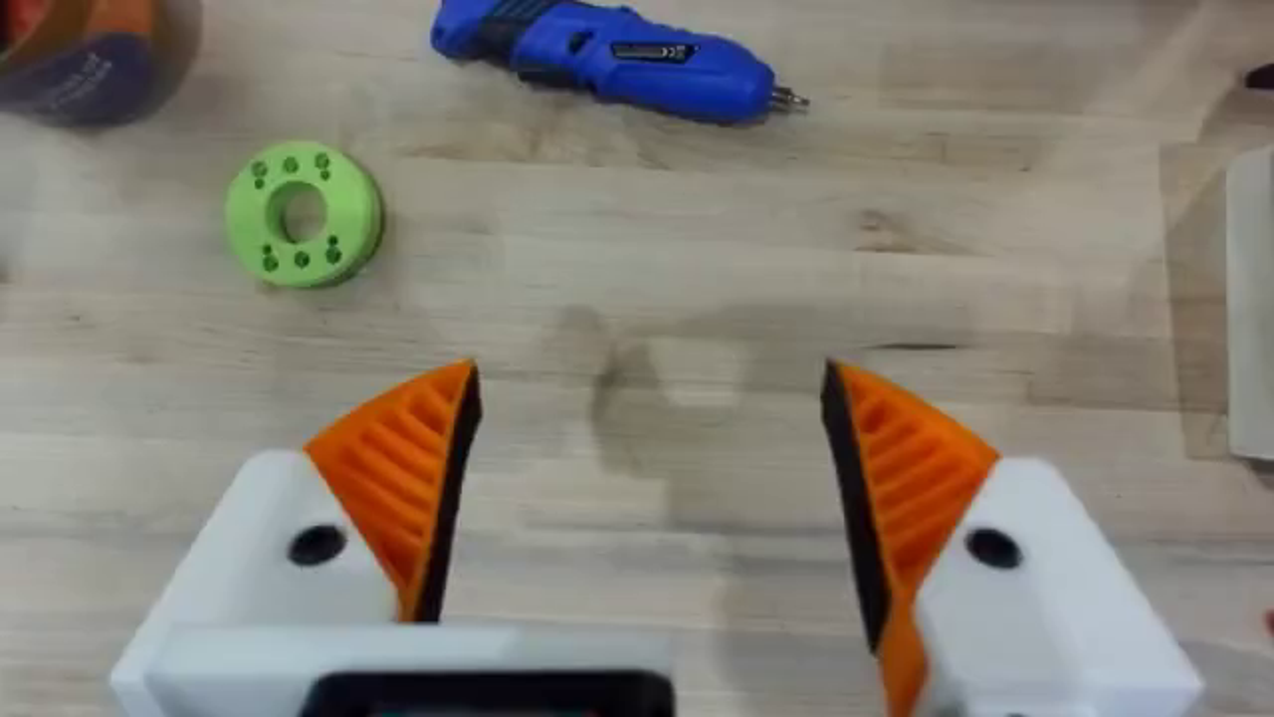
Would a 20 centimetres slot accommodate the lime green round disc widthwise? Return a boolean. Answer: True
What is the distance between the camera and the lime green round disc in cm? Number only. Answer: 43.7
